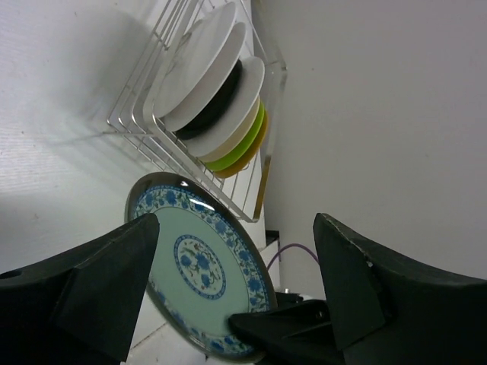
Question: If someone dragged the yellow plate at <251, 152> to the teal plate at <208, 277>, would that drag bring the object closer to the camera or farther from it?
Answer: Closer.

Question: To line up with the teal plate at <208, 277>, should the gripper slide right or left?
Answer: Left.

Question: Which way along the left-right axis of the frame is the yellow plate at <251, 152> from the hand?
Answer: Right.

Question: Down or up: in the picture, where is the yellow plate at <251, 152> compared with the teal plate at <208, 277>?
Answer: Up.

